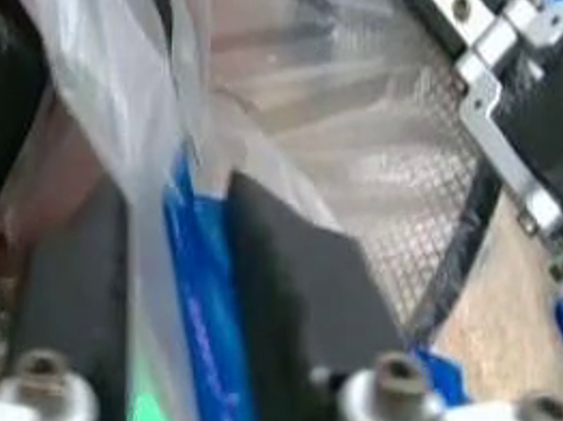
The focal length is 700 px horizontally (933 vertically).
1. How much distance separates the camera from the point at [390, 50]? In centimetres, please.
Roughly 25.7 centimetres from the viewpoint.
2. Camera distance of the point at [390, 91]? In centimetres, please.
That's 25.4 centimetres.
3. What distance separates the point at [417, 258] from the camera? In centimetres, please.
It's 23.5 centimetres away.
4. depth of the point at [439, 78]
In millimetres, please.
It's roughly 252 millimetres from the lens.
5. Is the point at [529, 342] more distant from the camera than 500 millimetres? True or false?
true
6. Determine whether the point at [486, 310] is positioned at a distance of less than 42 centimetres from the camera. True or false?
false
